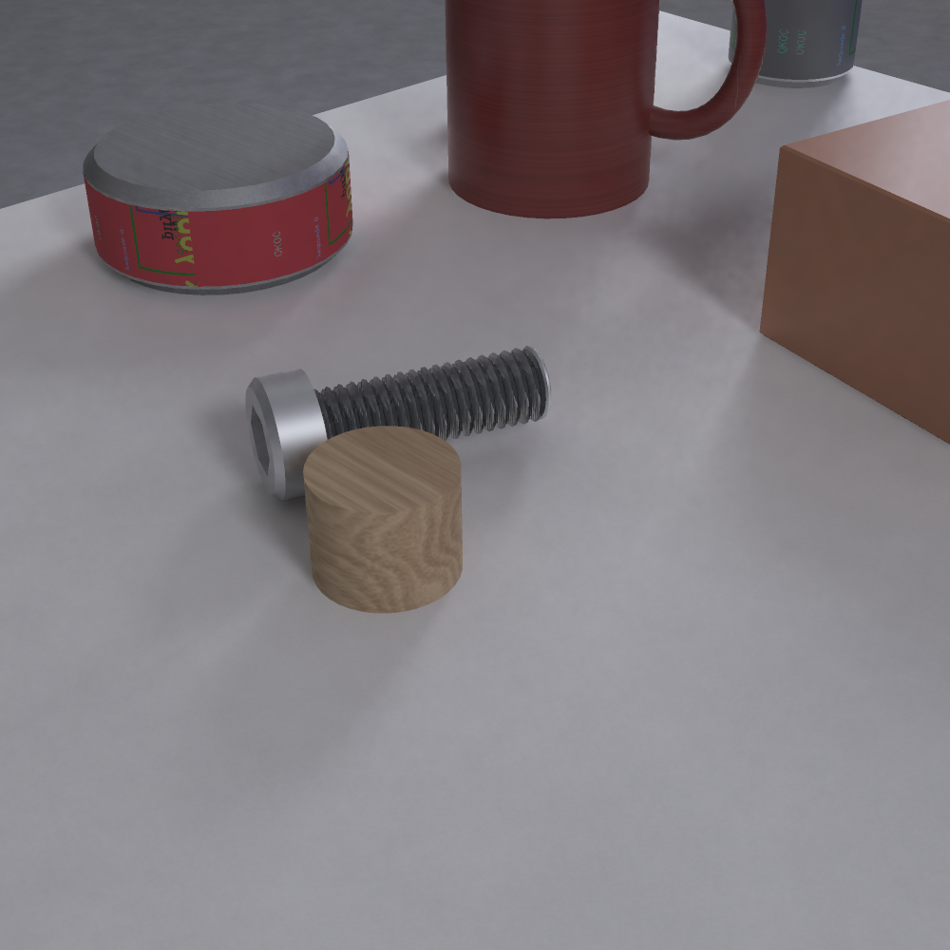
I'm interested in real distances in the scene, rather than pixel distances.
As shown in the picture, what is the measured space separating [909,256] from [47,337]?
24.7cm

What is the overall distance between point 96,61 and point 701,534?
3.369 m

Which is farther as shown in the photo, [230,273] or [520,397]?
[230,273]

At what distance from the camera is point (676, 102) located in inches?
23.78

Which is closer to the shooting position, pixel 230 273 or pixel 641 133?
pixel 230 273

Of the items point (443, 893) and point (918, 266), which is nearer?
point (443, 893)

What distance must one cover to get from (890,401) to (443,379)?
0.124m

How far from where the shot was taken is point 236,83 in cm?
330.0

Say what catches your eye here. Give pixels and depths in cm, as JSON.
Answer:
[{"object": "cylinder", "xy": [384, 518], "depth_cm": 31.5}]

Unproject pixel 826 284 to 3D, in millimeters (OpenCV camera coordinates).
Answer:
(97, -53, 406)

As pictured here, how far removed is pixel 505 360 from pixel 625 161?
0.516ft

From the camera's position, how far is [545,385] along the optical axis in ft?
1.229

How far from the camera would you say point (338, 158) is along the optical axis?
469 millimetres

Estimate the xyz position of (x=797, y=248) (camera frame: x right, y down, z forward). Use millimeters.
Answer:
(90, -63, 411)

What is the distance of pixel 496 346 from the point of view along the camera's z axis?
0.433 m

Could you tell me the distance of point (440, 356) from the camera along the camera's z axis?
1.403 feet

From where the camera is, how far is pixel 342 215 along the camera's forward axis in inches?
18.70

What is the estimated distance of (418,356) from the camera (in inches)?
16.84
